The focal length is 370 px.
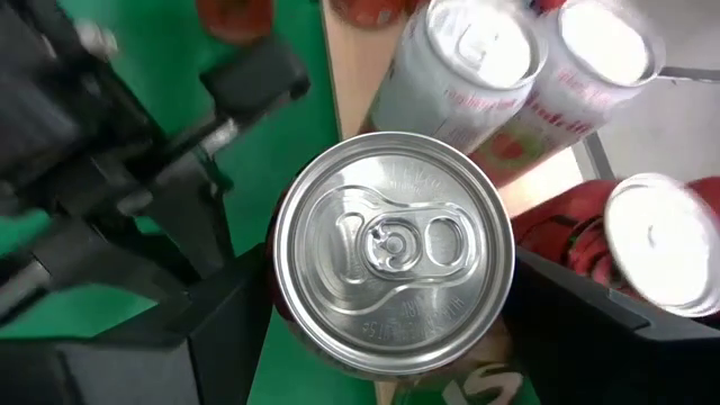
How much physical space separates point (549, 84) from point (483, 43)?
0.046 metres

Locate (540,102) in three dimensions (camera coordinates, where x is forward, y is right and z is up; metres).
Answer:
(0.179, 0.091, 0.048)

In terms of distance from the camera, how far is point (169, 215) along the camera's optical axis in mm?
143

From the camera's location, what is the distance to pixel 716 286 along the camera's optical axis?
133 millimetres

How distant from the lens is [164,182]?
148mm

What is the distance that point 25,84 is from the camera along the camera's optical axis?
89 millimetres

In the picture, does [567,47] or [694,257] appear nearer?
[694,257]

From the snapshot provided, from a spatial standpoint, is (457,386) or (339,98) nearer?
(457,386)

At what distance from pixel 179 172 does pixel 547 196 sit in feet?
0.843

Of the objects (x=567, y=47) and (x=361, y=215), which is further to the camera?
(x=567, y=47)

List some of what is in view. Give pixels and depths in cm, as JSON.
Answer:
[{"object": "red Coca-Cola can", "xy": [390, 250], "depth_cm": 8.4}]

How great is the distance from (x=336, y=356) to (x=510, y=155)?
7.19 inches

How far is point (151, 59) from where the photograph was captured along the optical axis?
0.294m

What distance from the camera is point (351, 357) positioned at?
0.245 ft

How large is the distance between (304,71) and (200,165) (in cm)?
5.7

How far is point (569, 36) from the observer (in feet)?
0.541

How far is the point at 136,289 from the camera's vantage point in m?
0.148

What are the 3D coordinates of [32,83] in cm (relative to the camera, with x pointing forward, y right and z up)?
(9.0, -8.1, 2.9)
